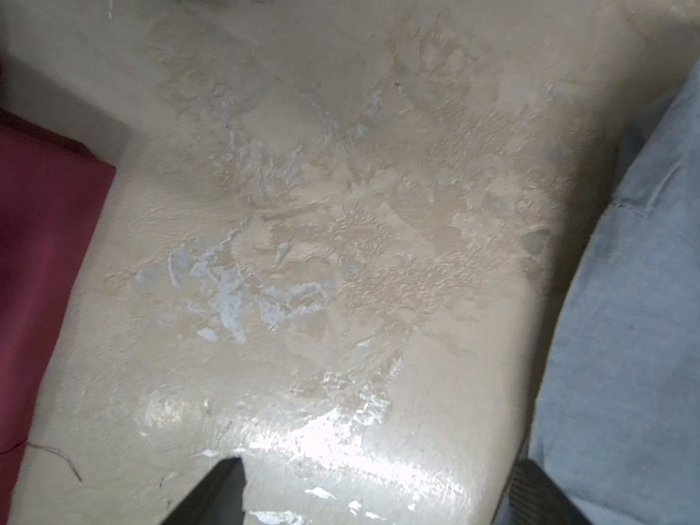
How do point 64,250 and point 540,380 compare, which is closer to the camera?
point 64,250
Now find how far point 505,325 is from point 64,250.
0.185 meters
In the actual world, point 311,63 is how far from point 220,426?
0.153 meters
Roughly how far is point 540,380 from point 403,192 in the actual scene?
0.116 meters
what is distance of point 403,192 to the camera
0.167 meters
